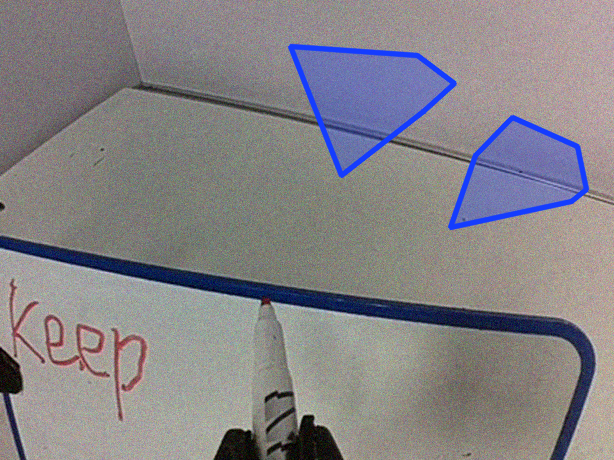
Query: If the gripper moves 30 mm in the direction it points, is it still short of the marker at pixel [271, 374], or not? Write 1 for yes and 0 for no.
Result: 0
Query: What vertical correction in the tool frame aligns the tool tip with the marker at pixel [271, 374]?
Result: Just 5 mm up.
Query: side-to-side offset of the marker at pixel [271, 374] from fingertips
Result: Approximately 3 mm left.
